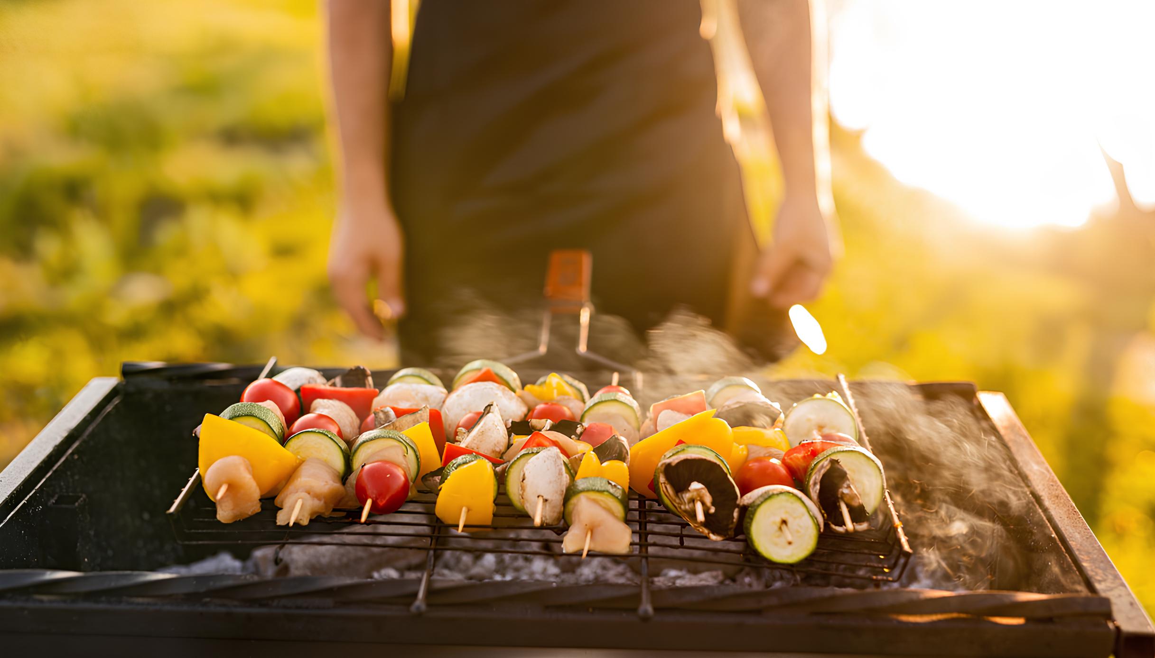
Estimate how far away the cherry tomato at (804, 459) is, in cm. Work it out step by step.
Opposite edges: (795, 487), (839, 443)
Actual size ≈ 3.9 cm
Size in pixels = √((839 - 795)² + (487 - 443)²) = 62 px
Focal length ≈ 1460 px
Distance = focal length · actual size / size in pixels = 1460 · 3.9 / 62 = 91.8 cm
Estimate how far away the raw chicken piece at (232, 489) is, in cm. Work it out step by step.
Opposite edges: (220, 458), (243, 518)
Actual size ≈ 4.0 cm
Size in pixels = √((243 - 220)² + (518 - 458)²) = 64 px
Distance = focal length · actual size / size in pixels = 1460 · 4.0 / 64 = 91.2 cm
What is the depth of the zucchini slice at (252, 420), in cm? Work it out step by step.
Opposite edges: (222, 412), (284, 441)
Actual size ≈ 4.5 cm
Size in pixels = √((284 - 222)² + (441 - 412)²) = 68 px
Distance = focal length · actual size / size in pixels = 1460 · 4.5 / 68 = 96.6 cm
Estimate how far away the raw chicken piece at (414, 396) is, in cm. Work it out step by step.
Opposite edges: (376, 396), (446, 396)
Actual size ≈ 4.9 cm
Size in pixels = 446 - 376 = 70 px
Distance = focal length · actual size / size in pixels = 1460 · 4.9 / 70 = 102.2 cm
